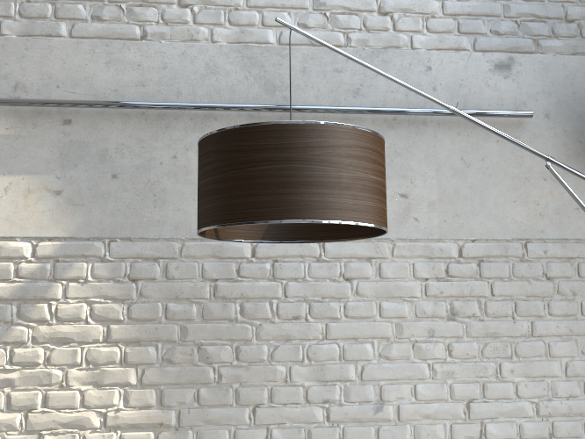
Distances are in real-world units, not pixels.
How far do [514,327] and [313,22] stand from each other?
4.77 feet

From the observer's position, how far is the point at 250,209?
204cm

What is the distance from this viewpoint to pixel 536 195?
10.4ft

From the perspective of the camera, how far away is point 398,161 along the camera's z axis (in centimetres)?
311

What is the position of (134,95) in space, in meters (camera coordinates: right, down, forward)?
(-0.61, -0.48, 3.00)

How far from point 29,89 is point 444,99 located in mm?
1647

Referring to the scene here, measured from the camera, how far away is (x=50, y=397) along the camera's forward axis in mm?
2818

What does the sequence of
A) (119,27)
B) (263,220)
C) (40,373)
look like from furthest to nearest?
(119,27), (40,373), (263,220)

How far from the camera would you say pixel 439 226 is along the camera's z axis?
3.10m

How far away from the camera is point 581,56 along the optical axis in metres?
3.28

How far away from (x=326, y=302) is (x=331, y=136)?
1084mm

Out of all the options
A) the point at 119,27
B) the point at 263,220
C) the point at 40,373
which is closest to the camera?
the point at 263,220

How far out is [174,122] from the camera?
3.01 metres

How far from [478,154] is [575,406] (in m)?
1.05

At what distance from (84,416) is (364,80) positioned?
1674 mm

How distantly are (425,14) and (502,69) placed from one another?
395mm

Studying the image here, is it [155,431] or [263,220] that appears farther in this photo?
[155,431]

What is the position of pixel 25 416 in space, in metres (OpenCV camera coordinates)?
(-0.96, 0.71, 2.81)

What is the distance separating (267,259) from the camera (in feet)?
9.82

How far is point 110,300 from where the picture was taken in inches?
114

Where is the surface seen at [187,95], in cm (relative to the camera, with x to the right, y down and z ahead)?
(-41, -49, 303)

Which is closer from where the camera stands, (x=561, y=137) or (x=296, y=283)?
(x=296, y=283)

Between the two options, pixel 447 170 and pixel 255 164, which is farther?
pixel 447 170
